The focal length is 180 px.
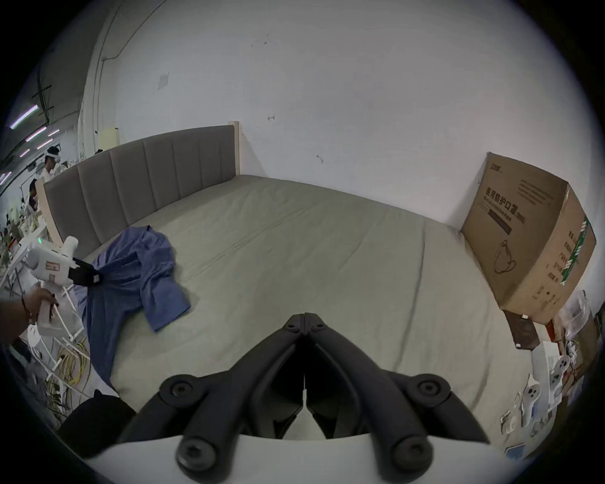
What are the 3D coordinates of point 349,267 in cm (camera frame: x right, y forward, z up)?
(12.5, 46.3, -6.8)

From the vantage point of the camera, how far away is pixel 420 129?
0.646 meters

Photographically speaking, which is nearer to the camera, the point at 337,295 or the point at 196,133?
the point at 337,295

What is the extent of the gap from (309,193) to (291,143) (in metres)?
0.344

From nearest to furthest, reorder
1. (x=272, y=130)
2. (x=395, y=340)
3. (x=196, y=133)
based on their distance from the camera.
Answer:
1. (x=395, y=340)
2. (x=196, y=133)
3. (x=272, y=130)

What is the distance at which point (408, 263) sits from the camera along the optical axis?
0.492m

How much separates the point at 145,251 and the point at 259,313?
43.6 cm

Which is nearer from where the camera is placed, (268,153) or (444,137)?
(444,137)

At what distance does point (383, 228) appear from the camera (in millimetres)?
665

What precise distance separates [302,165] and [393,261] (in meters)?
0.772

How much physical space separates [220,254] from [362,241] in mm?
444

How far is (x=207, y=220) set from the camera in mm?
614

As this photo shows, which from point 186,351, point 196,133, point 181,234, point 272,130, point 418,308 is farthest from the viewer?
point 272,130

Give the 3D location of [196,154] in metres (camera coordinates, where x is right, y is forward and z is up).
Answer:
(-0.576, 0.788, 0.477)

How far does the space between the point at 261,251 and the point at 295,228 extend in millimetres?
163

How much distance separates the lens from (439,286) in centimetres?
41.6

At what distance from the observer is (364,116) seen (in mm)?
730

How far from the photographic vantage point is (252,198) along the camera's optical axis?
2.630 ft

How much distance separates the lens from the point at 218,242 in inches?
19.92

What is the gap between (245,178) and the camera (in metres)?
1.085

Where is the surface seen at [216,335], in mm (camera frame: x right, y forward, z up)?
(-158, 279, -173)

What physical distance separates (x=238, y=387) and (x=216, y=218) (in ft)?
2.204
